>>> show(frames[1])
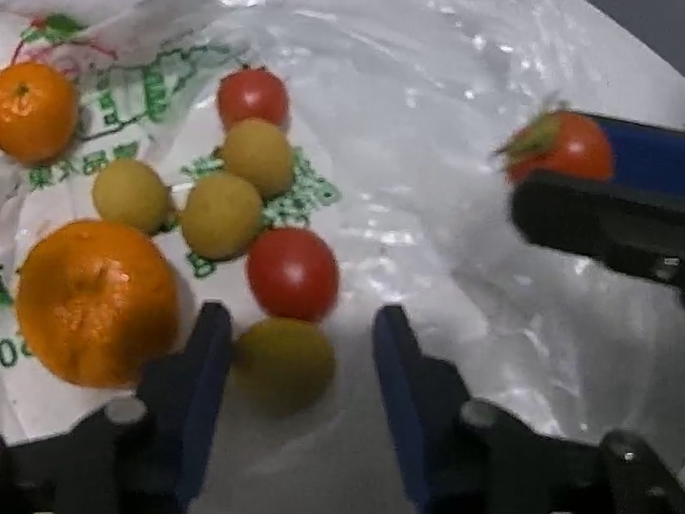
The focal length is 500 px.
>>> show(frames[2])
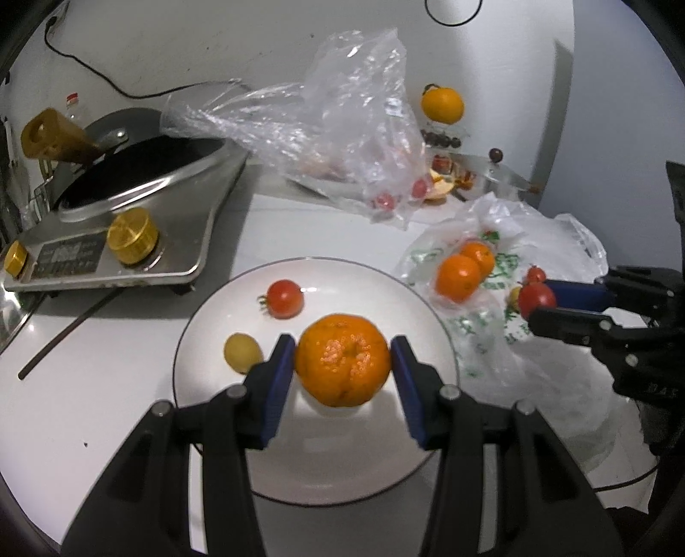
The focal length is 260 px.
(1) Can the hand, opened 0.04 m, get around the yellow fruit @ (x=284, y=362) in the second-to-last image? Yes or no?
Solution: Yes
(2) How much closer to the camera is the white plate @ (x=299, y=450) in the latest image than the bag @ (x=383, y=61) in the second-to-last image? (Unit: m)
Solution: 0.081 m
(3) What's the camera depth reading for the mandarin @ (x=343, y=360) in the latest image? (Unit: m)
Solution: Roughly 0.103 m
